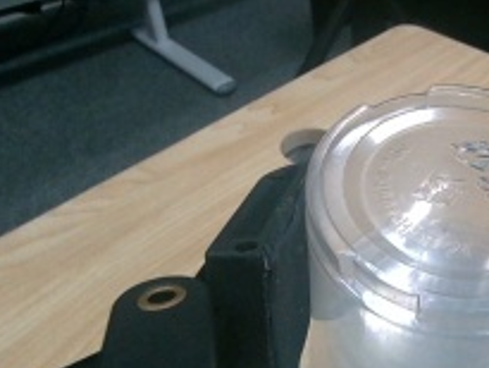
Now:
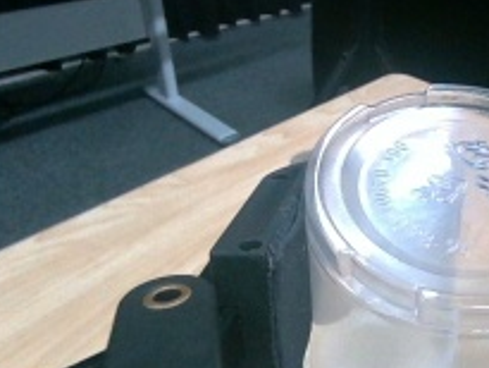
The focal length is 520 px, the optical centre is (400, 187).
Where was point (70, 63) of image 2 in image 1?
[50, 4]
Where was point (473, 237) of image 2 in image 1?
moved
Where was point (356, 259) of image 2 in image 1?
moved
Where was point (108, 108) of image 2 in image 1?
[94, 55]
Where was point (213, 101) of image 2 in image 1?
[206, 44]
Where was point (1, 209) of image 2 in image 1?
out of view
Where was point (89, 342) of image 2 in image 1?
out of view
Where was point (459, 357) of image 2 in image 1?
moved
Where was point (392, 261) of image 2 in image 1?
moved
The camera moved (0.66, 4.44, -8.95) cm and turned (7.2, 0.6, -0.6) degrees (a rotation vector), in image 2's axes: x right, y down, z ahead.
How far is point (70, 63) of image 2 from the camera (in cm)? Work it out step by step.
In image 1: (50, 4)
Lens distortion: small
Without the rotation = (50, 4) rotated by (-7.2, -0.6, 0.6) degrees = (56, 70)
Shift in x = 56 - 70 = -14 px
Pixels from centre = 56 - 400 = -344 px
Depth = (focal length * move right - pixels from centre * move ahead) / shift = (520 * 0.66 - (-344) * (-8.95)) / (-14) = (343.2 - 3078.8) / (-14) = -2735.6 / (-14) = 195.4 cm
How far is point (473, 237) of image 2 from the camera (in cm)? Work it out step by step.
In image 1: it moved, so can't triangulate
Depth ~ 8.2 cm
